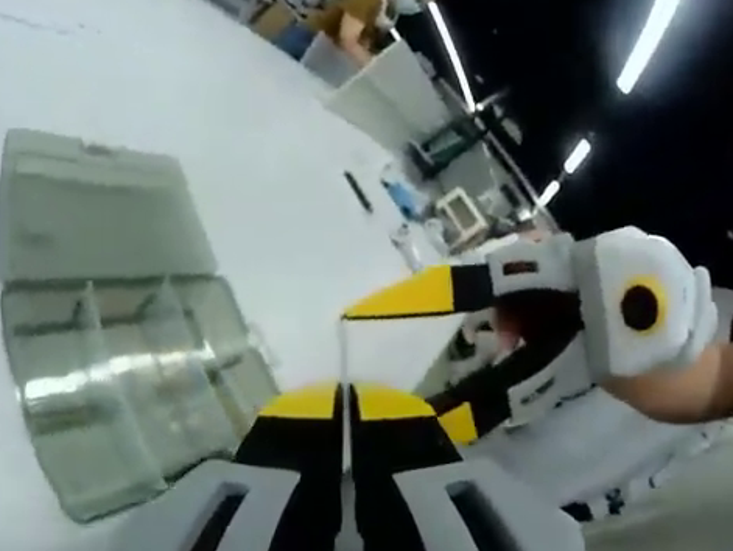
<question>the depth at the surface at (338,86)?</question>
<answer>The depth is 141.7 centimeters.</answer>
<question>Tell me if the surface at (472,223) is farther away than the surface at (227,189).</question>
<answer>yes</answer>
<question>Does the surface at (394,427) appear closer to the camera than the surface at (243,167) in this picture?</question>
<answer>yes</answer>
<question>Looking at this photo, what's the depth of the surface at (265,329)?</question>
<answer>30.1 centimeters or so.</answer>
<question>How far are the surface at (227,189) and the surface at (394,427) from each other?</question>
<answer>Roughly 35.6 centimeters in a straight line.</answer>
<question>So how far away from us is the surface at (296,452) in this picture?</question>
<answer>Somewhere near 7.0 centimeters.</answer>
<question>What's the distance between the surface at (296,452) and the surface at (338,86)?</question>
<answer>They're about 165.6 centimeters apart.</answer>
